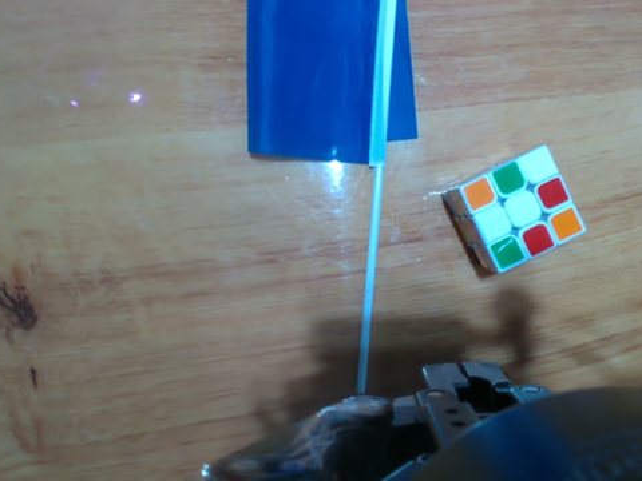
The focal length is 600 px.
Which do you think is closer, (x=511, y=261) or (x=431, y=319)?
(x=511, y=261)

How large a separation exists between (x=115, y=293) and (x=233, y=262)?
7.8 cm

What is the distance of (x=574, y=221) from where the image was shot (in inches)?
13.14

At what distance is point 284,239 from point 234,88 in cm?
10.1

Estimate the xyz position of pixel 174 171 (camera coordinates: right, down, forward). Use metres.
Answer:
(-0.093, -0.044, 0.394)

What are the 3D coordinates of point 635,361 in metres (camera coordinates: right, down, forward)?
(0.210, 0.081, 0.393)

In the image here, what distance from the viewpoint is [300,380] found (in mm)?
398

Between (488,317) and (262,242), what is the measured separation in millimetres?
156

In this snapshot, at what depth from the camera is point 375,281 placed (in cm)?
39.5

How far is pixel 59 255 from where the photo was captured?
1.308 feet

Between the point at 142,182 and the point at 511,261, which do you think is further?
the point at 142,182

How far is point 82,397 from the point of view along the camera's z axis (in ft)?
1.320

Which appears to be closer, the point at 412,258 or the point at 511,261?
the point at 511,261

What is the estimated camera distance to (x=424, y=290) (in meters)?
0.394

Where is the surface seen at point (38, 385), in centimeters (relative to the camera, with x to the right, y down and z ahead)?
(-18.2, 9.4, 40.3)

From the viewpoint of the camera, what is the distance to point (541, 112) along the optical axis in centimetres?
38.8

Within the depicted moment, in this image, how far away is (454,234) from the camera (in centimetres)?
39.2

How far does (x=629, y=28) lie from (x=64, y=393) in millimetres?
436

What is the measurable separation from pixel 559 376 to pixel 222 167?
0.260 m

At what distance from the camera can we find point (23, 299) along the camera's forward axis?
40.1 centimetres

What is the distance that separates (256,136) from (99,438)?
0.723 feet
